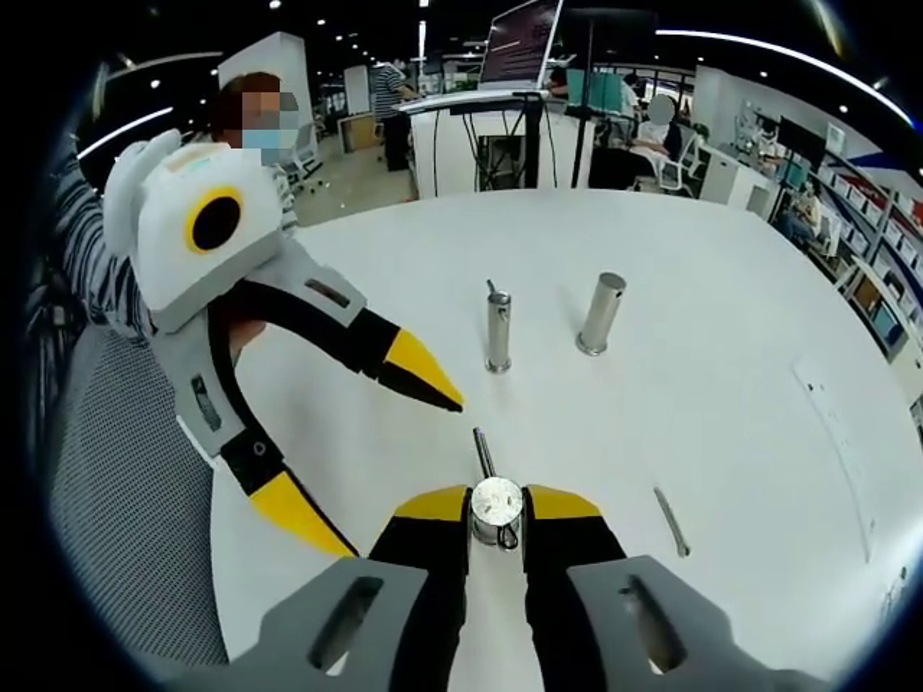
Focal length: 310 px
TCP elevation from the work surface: 39 mm
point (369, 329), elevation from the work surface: 78 mm
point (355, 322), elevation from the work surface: 82 mm
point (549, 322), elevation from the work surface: 0 mm
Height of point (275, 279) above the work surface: 109 mm
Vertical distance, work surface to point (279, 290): 105 mm
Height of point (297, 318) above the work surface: 89 mm
